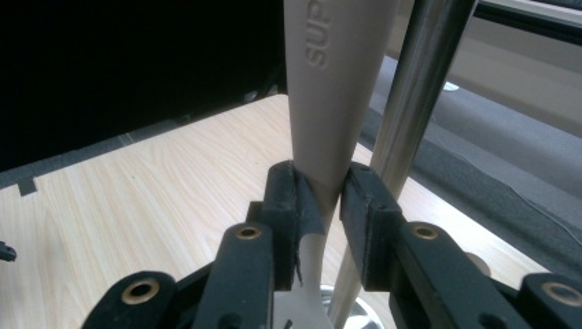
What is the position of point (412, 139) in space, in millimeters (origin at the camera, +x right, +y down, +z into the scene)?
(61, -13, 149)

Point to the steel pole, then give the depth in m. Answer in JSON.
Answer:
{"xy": [405, 117], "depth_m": 0.143}

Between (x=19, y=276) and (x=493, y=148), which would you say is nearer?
(x=19, y=276)

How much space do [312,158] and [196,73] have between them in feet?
2.618

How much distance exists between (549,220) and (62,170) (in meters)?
2.024

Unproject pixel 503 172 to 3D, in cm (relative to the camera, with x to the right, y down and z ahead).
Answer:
(127.3, 4.7, 177.4)

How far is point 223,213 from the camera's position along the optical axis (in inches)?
18.42

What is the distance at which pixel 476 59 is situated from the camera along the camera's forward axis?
5.167ft

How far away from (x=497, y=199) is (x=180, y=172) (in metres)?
1.715

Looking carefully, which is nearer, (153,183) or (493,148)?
(153,183)

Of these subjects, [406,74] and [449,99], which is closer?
[406,74]

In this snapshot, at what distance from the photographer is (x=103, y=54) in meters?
0.659

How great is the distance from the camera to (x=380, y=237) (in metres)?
0.075

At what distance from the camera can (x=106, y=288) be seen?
1.225 ft

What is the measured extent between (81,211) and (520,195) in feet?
6.527

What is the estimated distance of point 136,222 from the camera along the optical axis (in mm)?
447

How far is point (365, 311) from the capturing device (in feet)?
1.172

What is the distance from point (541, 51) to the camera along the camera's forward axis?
4.445ft
